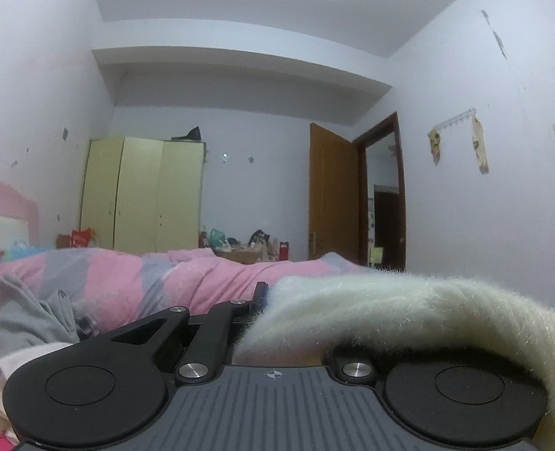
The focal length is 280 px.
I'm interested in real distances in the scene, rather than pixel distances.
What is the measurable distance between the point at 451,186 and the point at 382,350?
6.352 ft

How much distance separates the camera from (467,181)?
4.796 feet

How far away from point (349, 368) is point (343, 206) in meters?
2.70

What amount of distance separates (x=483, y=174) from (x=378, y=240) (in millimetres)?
1466

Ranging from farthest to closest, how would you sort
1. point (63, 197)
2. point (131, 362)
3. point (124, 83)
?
point (124, 83)
point (63, 197)
point (131, 362)

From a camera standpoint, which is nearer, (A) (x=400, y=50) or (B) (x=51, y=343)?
(B) (x=51, y=343)

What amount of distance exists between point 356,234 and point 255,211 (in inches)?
42.01

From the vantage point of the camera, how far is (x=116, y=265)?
63.8 centimetres

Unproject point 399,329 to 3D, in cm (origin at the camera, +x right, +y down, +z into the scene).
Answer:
(3.4, 2.9, 6.9)

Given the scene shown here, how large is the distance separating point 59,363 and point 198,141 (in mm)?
2314

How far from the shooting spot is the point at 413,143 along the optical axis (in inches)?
78.38

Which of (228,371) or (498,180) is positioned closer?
(228,371)

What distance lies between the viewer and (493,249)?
123.9 cm

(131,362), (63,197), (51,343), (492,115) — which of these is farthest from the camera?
(63,197)

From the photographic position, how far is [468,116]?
140.1cm

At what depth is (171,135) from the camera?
2.50 metres

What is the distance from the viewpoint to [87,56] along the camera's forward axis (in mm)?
1501

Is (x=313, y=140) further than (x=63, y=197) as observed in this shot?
Yes

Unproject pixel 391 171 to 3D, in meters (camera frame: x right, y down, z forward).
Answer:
(1.095, -0.515, 2.499)

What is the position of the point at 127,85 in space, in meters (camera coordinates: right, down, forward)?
(-1.597, -1.492, 2.391)

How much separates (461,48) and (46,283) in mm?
2472

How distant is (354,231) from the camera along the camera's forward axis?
9.100 ft

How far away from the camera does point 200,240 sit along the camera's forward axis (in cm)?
241.1
